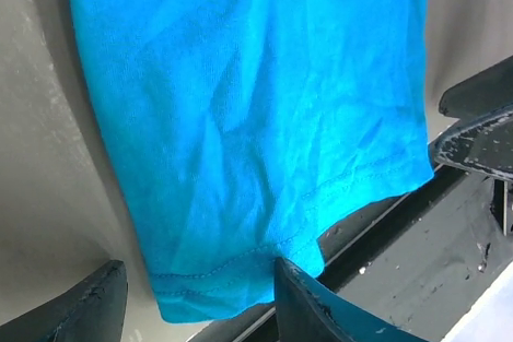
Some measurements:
**How far left or right should I steer the arm to line up with the fabric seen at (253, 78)? Measure in cm.**
right by 1.8 cm

**Robot self-check: advance 7 cm in gripper direction; still short of the fabric? Yes or no?**
no

